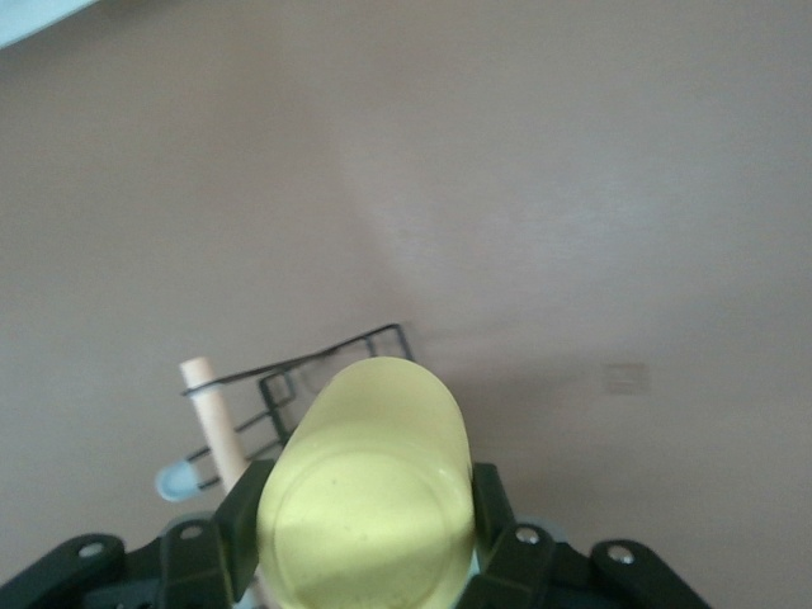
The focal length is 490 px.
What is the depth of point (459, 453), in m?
0.15
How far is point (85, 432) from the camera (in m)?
0.47
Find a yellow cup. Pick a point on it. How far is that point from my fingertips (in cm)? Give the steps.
Where the fingertips would meet: pixel (376, 485), depth ≈ 16.4 cm
Yellow cup: pixel (364, 519), depth ≈ 12.2 cm
Ahead = object depth - fingertip depth = 12.2 - 16.4 = -4.2 cm
Right of the fingertips ≈ 0.0 cm
Down from the fingertips ≈ -0.7 cm
Straight-line distance = √(ahead² + right² + down²) = √((-4.2)² + 0.0² + (-0.7)²) = 4.3 cm
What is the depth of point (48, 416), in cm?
47.9
